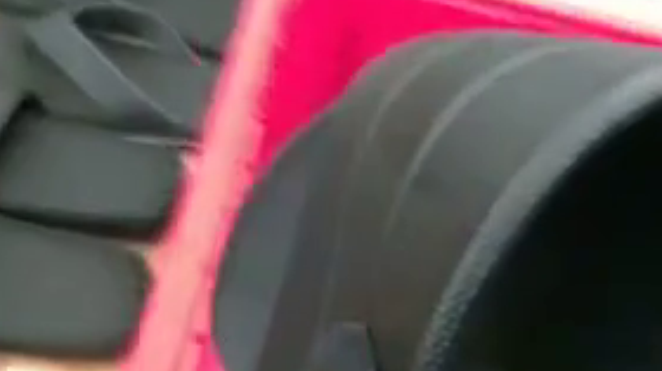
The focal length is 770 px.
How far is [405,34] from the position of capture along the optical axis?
1.608ft

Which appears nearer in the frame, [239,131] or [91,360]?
[239,131]

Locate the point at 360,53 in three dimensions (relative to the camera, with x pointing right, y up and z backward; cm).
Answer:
(1.9, 8.5, -50.3)

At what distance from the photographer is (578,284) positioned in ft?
0.475

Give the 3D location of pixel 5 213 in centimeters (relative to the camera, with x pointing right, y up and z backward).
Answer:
(-22.9, -2.0, -52.9)

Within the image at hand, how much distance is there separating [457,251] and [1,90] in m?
0.543

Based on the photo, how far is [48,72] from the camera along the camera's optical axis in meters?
0.600

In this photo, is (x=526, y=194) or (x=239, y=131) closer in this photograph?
(x=526, y=194)

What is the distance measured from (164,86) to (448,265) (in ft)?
1.867

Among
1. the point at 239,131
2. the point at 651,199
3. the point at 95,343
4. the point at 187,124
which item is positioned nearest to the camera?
the point at 651,199

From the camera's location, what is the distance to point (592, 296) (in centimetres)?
14.5

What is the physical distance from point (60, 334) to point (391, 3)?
29.3 cm

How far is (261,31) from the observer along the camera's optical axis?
1.382ft

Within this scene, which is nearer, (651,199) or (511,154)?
(511,154)

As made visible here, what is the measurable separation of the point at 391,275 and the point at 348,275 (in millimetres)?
14

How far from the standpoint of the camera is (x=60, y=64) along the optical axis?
59.5 centimetres

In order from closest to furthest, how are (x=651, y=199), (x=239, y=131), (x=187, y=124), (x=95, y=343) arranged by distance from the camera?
(x=651, y=199), (x=239, y=131), (x=95, y=343), (x=187, y=124)

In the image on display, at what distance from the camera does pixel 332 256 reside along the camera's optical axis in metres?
0.122

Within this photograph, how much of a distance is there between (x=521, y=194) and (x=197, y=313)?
0.248 meters

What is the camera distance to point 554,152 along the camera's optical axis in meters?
0.085

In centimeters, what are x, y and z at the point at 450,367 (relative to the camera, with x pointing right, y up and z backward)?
(1.3, -2.0, -8.5)

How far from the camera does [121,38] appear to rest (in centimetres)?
64.3

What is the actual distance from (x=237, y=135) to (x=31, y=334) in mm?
208
